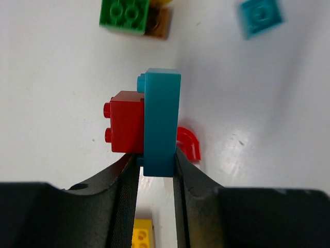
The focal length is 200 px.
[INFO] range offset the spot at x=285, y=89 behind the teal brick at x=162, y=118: 9.5 cm
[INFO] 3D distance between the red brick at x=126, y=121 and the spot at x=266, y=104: 16.6 cm
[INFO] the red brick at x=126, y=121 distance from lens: 11.5 cm
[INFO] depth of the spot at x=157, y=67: 22.9 cm
